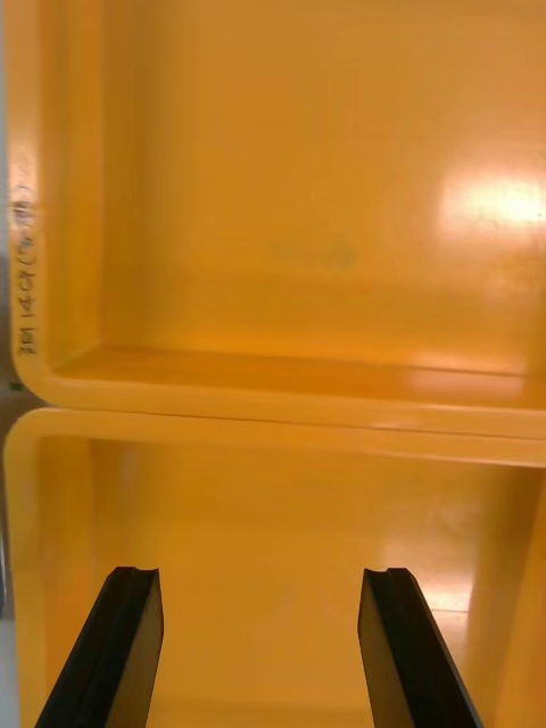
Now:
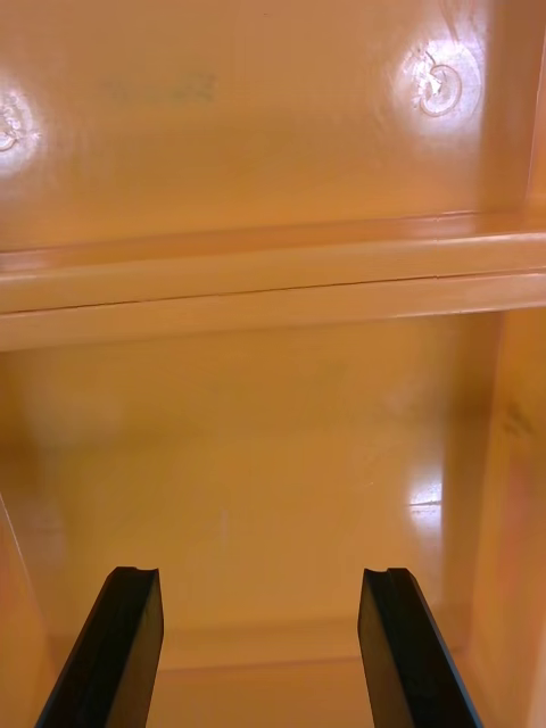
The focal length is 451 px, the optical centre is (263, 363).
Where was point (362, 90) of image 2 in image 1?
[463, 275]
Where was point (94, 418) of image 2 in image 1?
[196, 495]
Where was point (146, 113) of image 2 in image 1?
[297, 267]
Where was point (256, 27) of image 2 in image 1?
[393, 222]
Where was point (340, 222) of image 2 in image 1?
[431, 368]
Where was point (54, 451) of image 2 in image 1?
[152, 519]
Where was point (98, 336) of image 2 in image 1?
[253, 444]
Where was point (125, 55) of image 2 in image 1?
[291, 225]
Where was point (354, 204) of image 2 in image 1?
[444, 356]
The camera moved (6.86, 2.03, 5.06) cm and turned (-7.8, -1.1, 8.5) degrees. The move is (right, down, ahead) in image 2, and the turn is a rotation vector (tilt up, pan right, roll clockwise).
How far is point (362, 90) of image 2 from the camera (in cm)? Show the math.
Same point in image 1: (463, 275)
Lens distortion: small
Without the rotation = (463, 275) rotated by (7.8, 1.1, -8.5) degrees = (461, 177)
Shift in x = 461 − 362 = 99 px
Pixels from centre = 461 − 263 = 198 px
Depth = (focal length × move right − pixels from centre × move ahead) / shift = (451 × 6.86 − 198 × 5.06) / 99 = (3093.86 − 1001.88) / 99 = 2091.98 / 99 = 21.1 cm
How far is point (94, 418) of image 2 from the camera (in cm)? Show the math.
Same point in image 1: (196, 495)
Lens distortion: small
Without the rotation = (196, 495) rotated by (7.8, 1.1, -8.5) degrees = (222, 438)
Shift in x = 222 − 94 = 128 px
Pixels from centre = 222 − 263 = -41 px
Depth = (focal length × move right − pixels from centre × move ahead) / shift = (451 × 6.86 − (-41) × 5.06) / 128 = (3093.86 − (-207.46)) / 128 = 3301.32 / 128 = 25.8 cm
